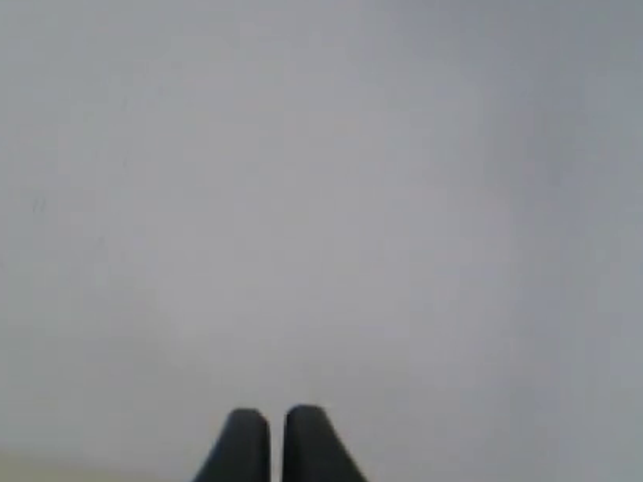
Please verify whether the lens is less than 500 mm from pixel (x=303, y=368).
nope
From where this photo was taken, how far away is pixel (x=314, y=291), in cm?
~71.0 cm
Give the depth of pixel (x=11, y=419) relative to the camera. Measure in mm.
~869 mm
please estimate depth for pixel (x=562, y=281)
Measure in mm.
~643 mm
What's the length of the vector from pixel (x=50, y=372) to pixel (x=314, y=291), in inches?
~12.9 in
